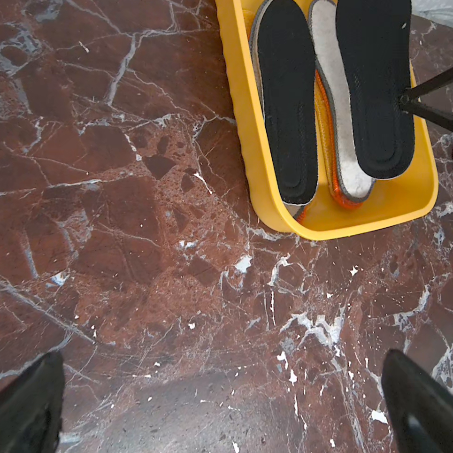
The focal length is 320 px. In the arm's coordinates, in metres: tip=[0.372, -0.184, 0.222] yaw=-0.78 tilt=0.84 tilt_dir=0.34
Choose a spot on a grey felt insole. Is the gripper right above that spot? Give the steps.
Grey felt insole: at (338, 104)
Spot straight below the gripper: (121, 310)
Error right in the image ≈ 0.237 m
Error up in the image ≈ 0.221 m
Image right, in the arm's axes = (cos(yaw), sin(yaw)) = (cos(-0.78), sin(-0.78)) = (0.711, -0.703)
Image up, in the arm's axes = (-sin(yaw), cos(yaw)) = (0.703, 0.711)
Move = error right × image right + error up × image up = 0.237 × (0.711, -0.703) + 0.221 × (0.703, 0.711) = (0.324, -0.009) m
New position = tip + move = (0.372, -0.184) + (0.324, -0.009) = (0.696, -0.193) m
Length of the move = √(0.324² + (-0.009)²) = 0.324 m
Lined up (within 0.02 m)? 0.324 ≥ 0.02, so no
